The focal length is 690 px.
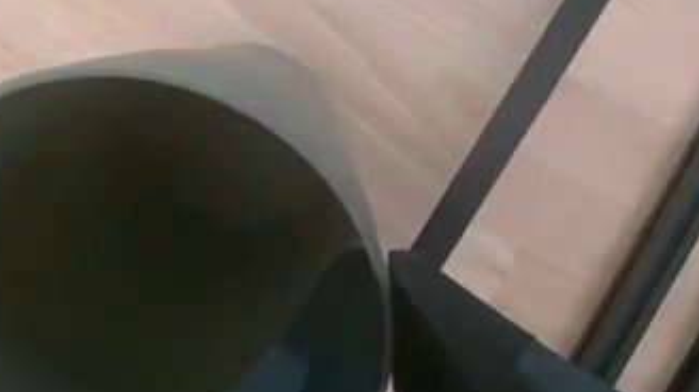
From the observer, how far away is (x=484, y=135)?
0.210 m

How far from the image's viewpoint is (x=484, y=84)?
0.234 metres

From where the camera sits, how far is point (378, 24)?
23.3 cm

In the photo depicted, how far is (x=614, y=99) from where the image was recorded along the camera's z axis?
0.377 m

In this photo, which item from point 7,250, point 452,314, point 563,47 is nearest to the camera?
point 452,314

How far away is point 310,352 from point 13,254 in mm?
87

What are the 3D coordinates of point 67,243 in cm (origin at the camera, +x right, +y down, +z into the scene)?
(-6.2, 1.0, 14.8)

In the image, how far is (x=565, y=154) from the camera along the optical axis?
380 mm

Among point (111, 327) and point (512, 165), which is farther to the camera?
point (512, 165)

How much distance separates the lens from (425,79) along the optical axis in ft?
0.769

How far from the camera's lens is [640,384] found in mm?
389

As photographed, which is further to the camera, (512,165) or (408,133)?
(512,165)

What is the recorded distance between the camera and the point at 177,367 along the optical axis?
146 mm

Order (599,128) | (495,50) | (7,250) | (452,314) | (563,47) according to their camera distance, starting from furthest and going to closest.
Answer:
(599,128)
(495,50)
(563,47)
(7,250)
(452,314)

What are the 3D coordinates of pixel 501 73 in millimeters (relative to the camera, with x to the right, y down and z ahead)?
(50, -41, 233)

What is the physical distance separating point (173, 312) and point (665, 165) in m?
0.305

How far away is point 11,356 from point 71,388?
0.012 m

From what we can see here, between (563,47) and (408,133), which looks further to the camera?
(408,133)

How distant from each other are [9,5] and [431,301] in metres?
0.214

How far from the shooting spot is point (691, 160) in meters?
0.373

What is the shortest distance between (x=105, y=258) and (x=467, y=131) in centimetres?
12.9

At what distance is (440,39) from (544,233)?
184 mm

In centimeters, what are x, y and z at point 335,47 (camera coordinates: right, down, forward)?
(-0.5, -5.0, 23.4)
